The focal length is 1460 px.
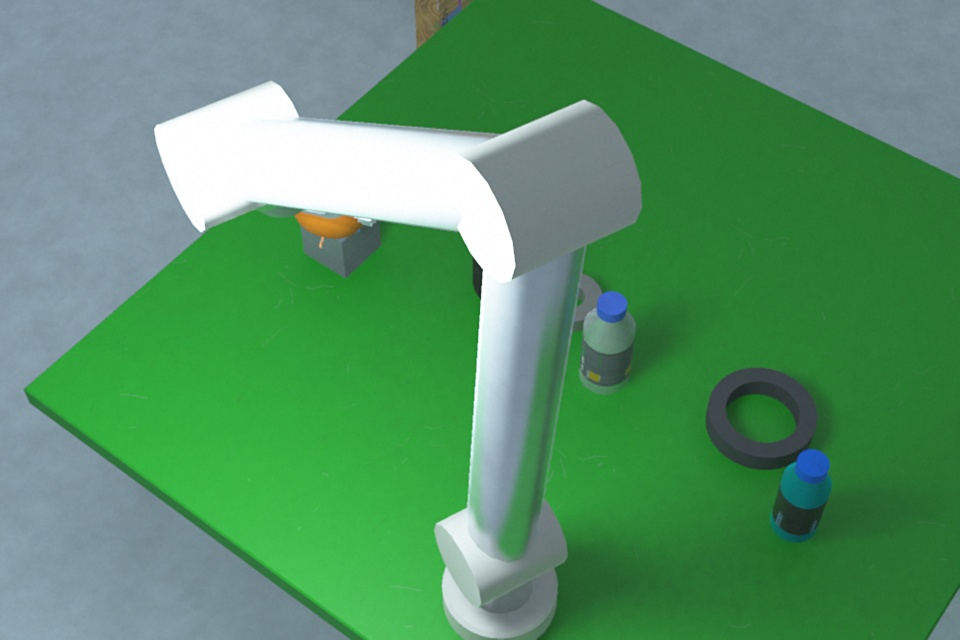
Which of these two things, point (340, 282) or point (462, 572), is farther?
point (340, 282)

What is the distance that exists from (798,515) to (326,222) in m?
0.528

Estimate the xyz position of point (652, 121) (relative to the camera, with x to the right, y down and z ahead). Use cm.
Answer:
(21.2, -24.4, 179.4)

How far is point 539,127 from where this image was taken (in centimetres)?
86.9

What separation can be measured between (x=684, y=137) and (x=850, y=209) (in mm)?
218

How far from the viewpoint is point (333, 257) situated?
162.9 cm

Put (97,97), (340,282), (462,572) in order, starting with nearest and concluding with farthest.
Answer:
(462,572)
(340,282)
(97,97)

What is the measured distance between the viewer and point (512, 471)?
112.9cm

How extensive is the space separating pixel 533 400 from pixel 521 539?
238mm

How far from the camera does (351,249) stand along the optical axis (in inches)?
63.81

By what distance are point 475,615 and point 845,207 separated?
69.0cm

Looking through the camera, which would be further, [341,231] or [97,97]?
[97,97]

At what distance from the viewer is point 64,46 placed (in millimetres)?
3249

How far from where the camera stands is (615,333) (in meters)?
1.473

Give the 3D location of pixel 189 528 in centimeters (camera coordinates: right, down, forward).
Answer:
(-49.9, 35.8, 250.6)

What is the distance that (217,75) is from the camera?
3.191 m

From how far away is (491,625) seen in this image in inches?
53.05
